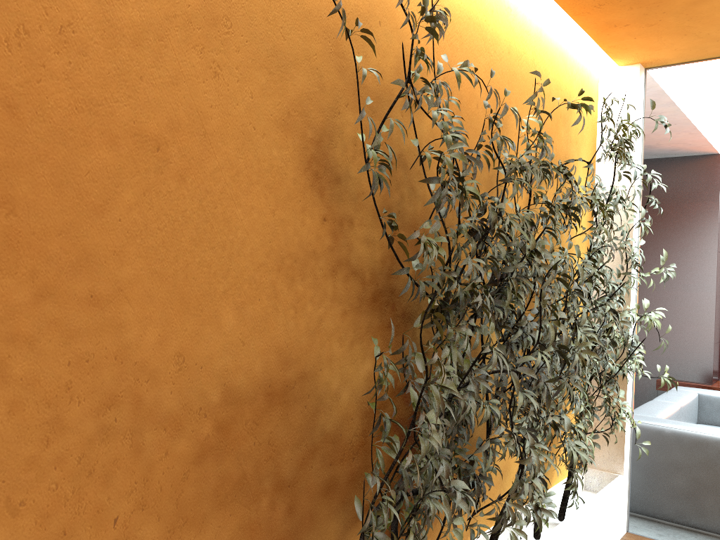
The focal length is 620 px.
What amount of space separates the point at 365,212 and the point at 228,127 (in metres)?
0.64

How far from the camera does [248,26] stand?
1710 mm

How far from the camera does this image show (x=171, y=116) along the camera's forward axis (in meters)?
1.53

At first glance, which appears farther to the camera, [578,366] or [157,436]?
[578,366]

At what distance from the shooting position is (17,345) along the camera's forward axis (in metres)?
1.26

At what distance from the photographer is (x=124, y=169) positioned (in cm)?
143

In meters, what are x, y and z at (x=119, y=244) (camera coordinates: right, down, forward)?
(-0.55, -0.06, 1.43)

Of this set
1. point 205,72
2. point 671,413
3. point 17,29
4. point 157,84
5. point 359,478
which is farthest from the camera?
point 671,413

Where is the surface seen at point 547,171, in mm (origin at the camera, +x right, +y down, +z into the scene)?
(783, -413, 2606)

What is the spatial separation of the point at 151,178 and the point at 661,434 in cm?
395

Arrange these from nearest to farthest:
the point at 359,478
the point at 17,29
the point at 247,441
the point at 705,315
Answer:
the point at 17,29 < the point at 247,441 < the point at 359,478 < the point at 705,315

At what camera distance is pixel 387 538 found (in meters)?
1.50

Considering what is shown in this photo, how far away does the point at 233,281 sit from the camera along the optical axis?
5.56 ft

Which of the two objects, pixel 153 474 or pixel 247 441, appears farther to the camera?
pixel 247 441

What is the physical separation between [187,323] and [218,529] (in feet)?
1.88

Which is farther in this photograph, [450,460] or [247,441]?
[450,460]

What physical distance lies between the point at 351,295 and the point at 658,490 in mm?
3247

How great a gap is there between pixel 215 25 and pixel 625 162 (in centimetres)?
247

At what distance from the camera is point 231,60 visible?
167 centimetres

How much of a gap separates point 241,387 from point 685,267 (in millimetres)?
6192

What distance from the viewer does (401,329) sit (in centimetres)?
235

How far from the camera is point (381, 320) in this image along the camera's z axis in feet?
7.36

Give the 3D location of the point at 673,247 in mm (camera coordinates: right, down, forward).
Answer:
(3369, -238, 6692)
